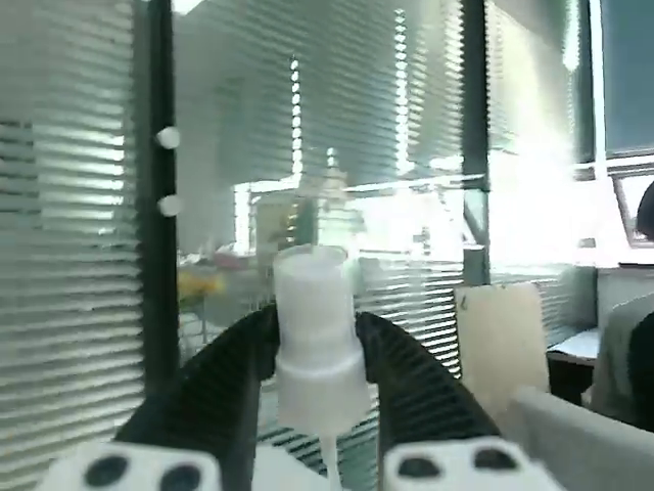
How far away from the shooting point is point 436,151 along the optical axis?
1169 millimetres

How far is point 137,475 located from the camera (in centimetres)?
7.1

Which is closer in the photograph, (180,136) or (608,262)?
(180,136)

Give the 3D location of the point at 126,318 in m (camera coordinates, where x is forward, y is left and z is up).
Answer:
(0.662, 0.301, -0.104)

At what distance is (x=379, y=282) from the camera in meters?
1.051

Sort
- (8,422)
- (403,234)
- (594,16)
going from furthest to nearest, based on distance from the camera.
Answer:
(594,16) > (403,234) > (8,422)

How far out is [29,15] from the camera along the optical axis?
0.568 metres

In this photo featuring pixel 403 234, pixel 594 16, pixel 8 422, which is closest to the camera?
pixel 8 422

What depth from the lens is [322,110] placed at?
907mm

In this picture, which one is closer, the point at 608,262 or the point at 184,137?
the point at 184,137

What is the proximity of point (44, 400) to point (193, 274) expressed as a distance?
25.4 centimetres

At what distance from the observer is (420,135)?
1.121 meters

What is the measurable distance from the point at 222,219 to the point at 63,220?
0.748 ft

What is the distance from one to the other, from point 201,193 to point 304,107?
27.6 centimetres

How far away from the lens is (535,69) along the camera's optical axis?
1556 millimetres

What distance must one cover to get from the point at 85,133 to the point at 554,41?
5.344 feet

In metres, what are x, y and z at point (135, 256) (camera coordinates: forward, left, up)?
(0.667, 0.290, -0.015)

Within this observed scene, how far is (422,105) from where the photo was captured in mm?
1124

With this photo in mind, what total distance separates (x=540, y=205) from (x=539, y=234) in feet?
0.342

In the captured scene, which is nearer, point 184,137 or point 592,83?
point 184,137

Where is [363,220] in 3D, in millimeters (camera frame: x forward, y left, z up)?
(1004, -58, 55)

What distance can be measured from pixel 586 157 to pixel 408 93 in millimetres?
1173

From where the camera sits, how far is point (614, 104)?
1.885 metres
